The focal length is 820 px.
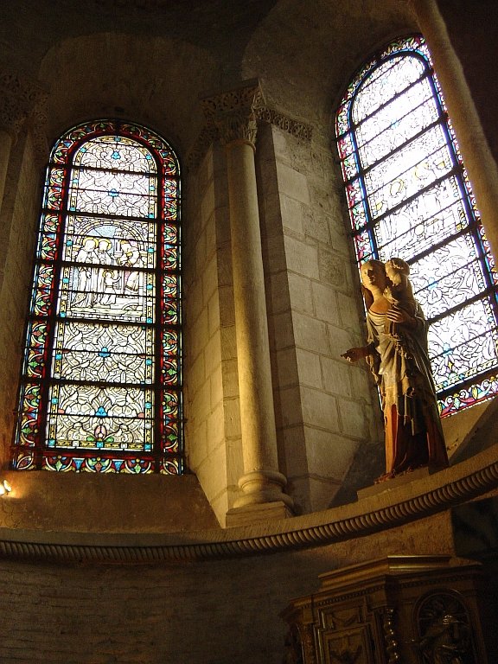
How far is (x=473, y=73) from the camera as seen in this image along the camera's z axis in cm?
594

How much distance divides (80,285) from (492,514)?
16.0ft

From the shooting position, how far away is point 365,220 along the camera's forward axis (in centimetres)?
841

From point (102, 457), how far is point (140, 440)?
40cm

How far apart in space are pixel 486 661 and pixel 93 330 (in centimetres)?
500

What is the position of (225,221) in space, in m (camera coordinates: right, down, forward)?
(-0.23, -1.09, 8.07)

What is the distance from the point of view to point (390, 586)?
169 inches

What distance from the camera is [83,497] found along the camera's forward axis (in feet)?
21.9

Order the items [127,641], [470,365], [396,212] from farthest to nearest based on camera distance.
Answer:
[396,212]
[470,365]
[127,641]

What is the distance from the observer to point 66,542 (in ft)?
18.9

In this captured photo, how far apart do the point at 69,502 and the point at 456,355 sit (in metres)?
3.41

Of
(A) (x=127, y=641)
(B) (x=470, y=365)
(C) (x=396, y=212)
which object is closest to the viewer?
(A) (x=127, y=641)

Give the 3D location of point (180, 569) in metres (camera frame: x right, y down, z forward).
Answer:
(-0.50, 1.73, 5.97)

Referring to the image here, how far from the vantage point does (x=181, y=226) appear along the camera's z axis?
9023mm

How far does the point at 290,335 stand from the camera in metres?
7.19

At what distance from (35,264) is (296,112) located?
10.7 feet

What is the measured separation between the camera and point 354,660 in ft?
14.1

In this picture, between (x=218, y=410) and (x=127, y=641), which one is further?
(x=218, y=410)

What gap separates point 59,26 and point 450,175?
4.60 metres

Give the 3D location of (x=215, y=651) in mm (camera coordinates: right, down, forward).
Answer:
(-226, 2165, 5555)

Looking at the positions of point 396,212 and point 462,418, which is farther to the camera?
point 396,212

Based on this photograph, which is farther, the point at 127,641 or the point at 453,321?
the point at 453,321

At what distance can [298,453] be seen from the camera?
6.56 metres
